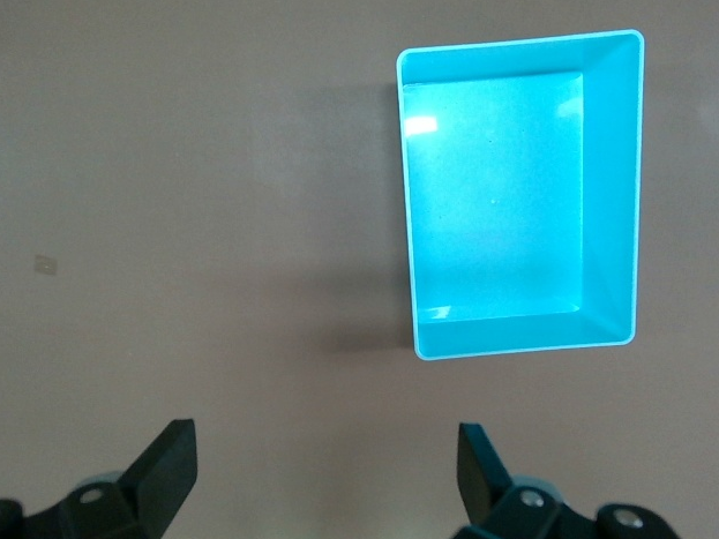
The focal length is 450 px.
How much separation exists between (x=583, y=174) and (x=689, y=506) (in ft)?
1.61

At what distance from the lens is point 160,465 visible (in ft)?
0.40

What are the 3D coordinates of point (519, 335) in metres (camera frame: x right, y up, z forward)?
(0.186, -0.076, 0.514)

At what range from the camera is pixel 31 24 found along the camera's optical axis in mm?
522

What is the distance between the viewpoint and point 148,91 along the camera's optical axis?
1.749 feet

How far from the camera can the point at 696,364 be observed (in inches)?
22.93

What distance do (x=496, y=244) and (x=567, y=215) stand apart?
0.09 meters

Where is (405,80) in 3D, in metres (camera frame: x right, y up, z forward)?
(0.052, 0.215, 0.506)

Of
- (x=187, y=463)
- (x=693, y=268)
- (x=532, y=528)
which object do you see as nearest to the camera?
(x=532, y=528)

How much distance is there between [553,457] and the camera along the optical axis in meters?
0.61

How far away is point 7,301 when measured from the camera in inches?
22.78

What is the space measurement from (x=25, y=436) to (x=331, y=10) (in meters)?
0.69

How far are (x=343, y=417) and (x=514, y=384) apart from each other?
9.13 inches

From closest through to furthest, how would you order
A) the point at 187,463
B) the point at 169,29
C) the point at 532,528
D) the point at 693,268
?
the point at 532,528 → the point at 187,463 → the point at 169,29 → the point at 693,268

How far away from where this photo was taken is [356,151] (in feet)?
1.78

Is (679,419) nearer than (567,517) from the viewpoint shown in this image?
No

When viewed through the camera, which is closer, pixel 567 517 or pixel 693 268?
pixel 567 517

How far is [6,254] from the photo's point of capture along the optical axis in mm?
568

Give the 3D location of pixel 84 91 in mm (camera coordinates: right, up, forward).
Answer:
(-330, 214, 534)

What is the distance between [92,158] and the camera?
1.794 ft

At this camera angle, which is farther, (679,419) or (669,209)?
(679,419)

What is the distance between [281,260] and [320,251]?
0.168 ft

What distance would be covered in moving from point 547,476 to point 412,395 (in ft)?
0.74
